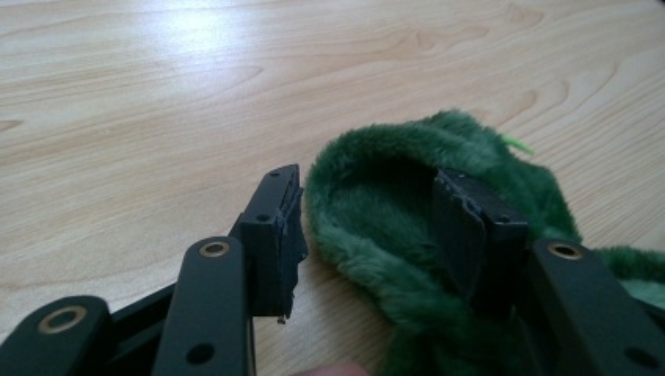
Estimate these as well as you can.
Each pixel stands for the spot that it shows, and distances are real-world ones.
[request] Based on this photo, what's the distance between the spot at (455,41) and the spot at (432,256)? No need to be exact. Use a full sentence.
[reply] The distance from the spot at (455,41) to the spot at (432,256) is 7 inches.
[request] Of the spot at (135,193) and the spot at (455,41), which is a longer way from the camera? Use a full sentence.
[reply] Of the spot at (135,193) and the spot at (455,41), the more remote from the camera is the spot at (455,41).
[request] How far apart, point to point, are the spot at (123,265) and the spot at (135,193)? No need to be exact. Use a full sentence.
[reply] Taking depth into account, the spot at (123,265) and the spot at (135,193) are 1 inch apart.
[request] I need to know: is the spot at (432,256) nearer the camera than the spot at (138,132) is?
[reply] Yep
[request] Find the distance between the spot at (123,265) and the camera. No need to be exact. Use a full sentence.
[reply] Seen from the camera, the spot at (123,265) lies at a depth of 4 inches.
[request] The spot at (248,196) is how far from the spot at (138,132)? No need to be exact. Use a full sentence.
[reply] The real-world distance between the spot at (138,132) and the spot at (248,196) is approximately 2 inches.
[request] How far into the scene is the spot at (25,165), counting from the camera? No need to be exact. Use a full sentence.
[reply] Measured from the camera, the spot at (25,165) is 5 inches away.
